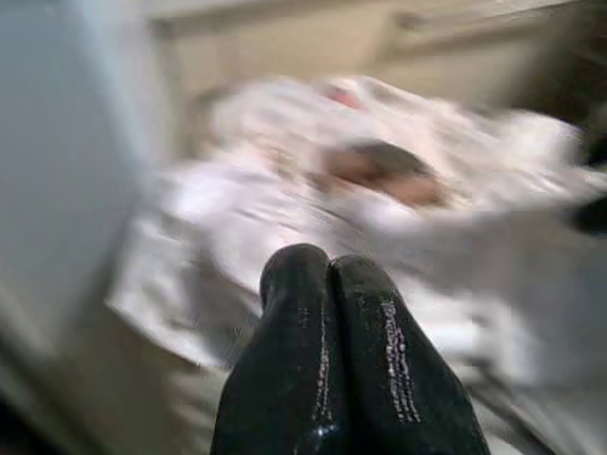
Operator: I need to know which of the spot at <390, 159> and the spot at <355, 310> is farther from the camera.
Robot: The spot at <390, 159>.
Operator: I need to know which of the spot at <109, 273> and the spot at <272, 111> is farther from the camera.
Robot: The spot at <272, 111>.
Operator: I need to know which of the spot at <288, 231> and the spot at <287, 159> is farther from the camera.
Robot: The spot at <287, 159>.
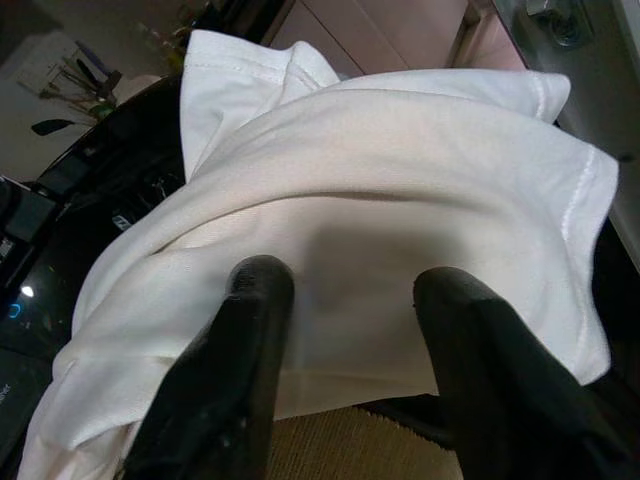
Operator: I need to know which of the spot at <332, 372> and the spot at <566, 215> is farther from the camera.
Robot: The spot at <566, 215>.
Operator: I need to know which of the spot at <227, 198> and the spot at <609, 24> is farther from the camera.
Robot: The spot at <609, 24>.
Operator: I need to know which of the spot at <40, 270> and the spot at <577, 175> is farther from the camera.
Robot: The spot at <40, 270>.
